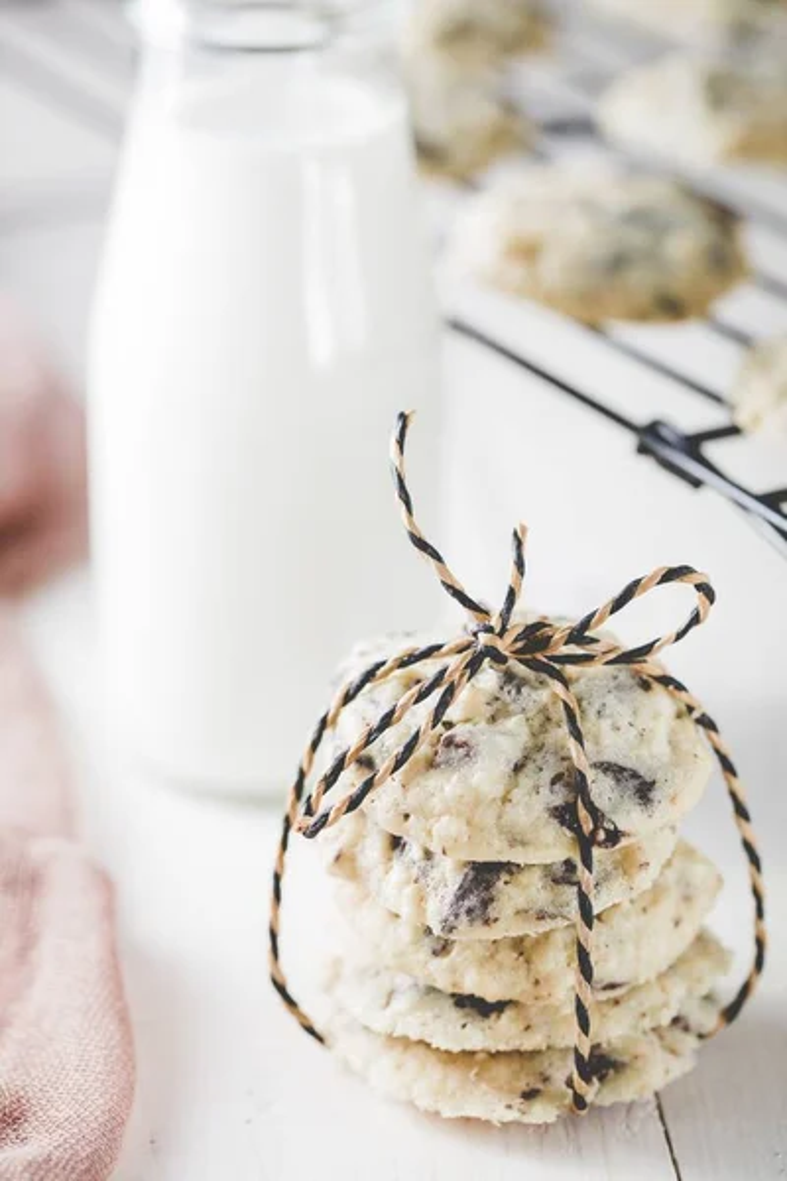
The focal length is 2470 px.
the stack of cookie at (514, 896) camera depth: 36.0 centimetres
the white milk at (256, 416) breadth: 6.3 centimetres
the stack of cookie at (514, 896) width, estimated: 6.6 centimetres
camera proximity the white milk at (256, 416) vs the twine knot at (542, 662): the twine knot
physical length of the white milk at (256, 416): 13.2 centimetres
